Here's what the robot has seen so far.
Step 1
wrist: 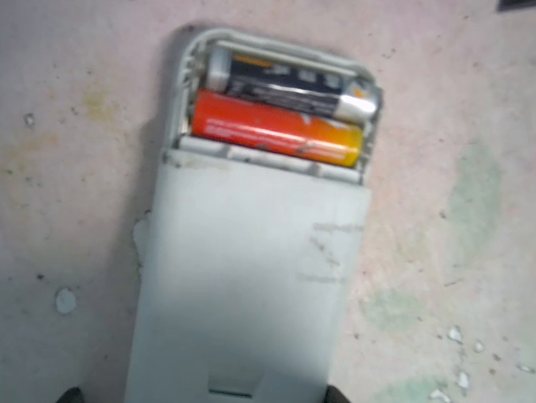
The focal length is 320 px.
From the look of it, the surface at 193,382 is 0.078 m from the camera.
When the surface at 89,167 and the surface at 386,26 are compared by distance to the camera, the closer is the surface at 89,167.
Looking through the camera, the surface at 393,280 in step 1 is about 0.111 m away.
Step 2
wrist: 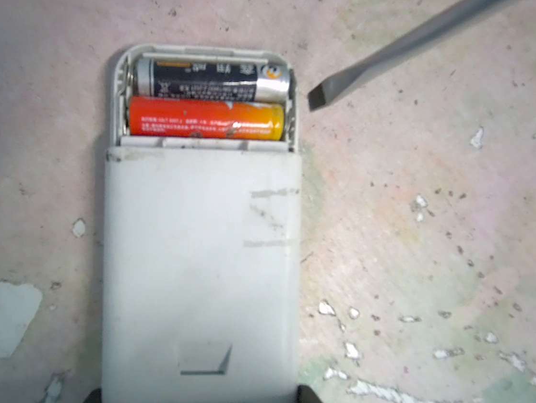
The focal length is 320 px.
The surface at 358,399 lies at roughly 0.114 m from the camera.
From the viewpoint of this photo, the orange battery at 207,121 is 0.087 m away.
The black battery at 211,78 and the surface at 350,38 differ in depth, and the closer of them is the black battery at 211,78.
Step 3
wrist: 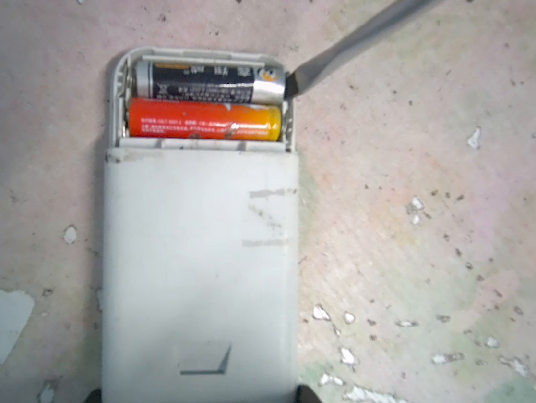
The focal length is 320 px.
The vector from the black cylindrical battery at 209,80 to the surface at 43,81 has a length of 0.051 m.
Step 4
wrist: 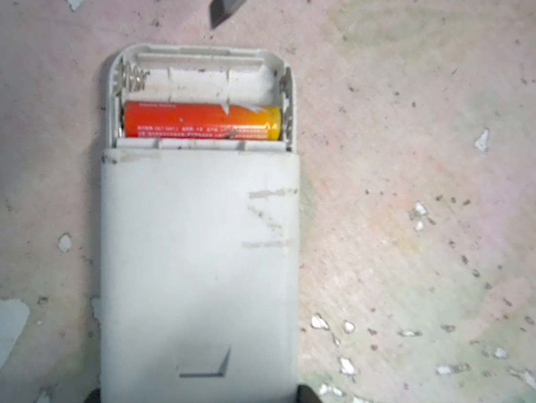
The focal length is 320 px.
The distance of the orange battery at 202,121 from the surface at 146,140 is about 0.016 m.
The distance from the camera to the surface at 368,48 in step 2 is 0.120 m.
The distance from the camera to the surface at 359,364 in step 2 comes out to 0.114 m.
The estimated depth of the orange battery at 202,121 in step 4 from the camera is 0.086 m.
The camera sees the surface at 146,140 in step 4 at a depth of 0.081 m.
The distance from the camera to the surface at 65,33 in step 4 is 0.090 m.
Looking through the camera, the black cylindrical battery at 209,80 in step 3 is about 0.099 m away.
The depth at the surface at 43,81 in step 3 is 0.087 m.
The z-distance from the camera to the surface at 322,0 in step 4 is 0.112 m.
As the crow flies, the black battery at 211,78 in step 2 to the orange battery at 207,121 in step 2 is 0.014 m.
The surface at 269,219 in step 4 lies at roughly 0.087 m from the camera.
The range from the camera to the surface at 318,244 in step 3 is 0.110 m.
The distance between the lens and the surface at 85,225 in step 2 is 0.088 m.
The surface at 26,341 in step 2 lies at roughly 0.081 m from the camera.
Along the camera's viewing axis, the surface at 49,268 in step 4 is 0.085 m out.
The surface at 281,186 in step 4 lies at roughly 0.088 m from the camera.
